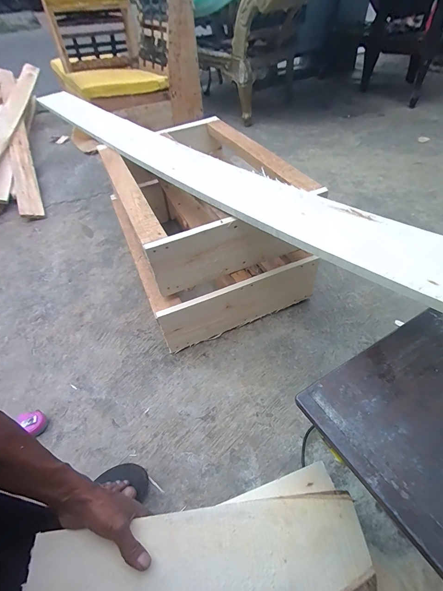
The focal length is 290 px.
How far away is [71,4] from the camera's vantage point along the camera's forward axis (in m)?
1.679

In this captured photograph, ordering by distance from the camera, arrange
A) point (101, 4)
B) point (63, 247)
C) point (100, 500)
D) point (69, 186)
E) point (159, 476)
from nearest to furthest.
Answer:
point (100, 500), point (159, 476), point (63, 247), point (69, 186), point (101, 4)

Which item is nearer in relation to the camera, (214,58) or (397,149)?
(397,149)

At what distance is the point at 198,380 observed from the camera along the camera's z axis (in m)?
0.729

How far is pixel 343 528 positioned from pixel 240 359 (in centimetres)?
43.6

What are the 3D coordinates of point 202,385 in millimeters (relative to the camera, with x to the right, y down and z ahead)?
(-48, 240, 719)

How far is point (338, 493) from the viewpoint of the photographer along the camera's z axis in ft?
1.401

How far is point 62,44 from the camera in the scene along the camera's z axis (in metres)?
1.795

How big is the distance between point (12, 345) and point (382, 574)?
1.035m

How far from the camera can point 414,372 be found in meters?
0.442

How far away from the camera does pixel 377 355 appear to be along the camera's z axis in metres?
0.468

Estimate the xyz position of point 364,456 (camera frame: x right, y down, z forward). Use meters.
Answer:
(0.197, 0.223, 0.357)

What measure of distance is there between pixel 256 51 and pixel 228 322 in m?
1.681

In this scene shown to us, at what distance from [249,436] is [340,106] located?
228.8cm

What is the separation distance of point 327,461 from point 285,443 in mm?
94

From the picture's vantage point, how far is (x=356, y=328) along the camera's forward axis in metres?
0.806

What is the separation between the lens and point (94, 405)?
0.698m

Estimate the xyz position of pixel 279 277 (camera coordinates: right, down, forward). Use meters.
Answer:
(0.156, -0.039, 0.774)

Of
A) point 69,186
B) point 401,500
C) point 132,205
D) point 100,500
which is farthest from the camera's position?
point 69,186

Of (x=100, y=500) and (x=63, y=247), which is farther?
(x=63, y=247)

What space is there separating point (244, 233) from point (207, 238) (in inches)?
3.72

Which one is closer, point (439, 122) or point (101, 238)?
point (101, 238)

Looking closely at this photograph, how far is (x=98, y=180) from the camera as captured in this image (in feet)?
5.065
